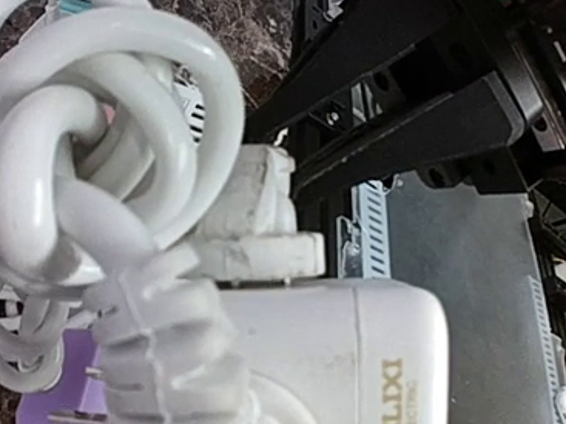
The Euclidean distance from the cube near 363,415 to point 161,230 measures 1.7 inches.
distance from point 471,392 to point 43,124 is roughly 20.6 inches
Seen from the camera, the cube near 363,415 lies at a depth of 3.0 inches.
The distance from the camera to point 161,230 is 3.3 inches.
A string stretched from point 486,233 to point 448,225 would measure 3.9 inches.
Between point 213,227 and point 448,225, the lens is nearest to point 213,227.
Of point 43,124 and point 471,392, the one with the larger depth is point 471,392.
In camera coordinates, point 486,233 has a depth of 26.4 inches.
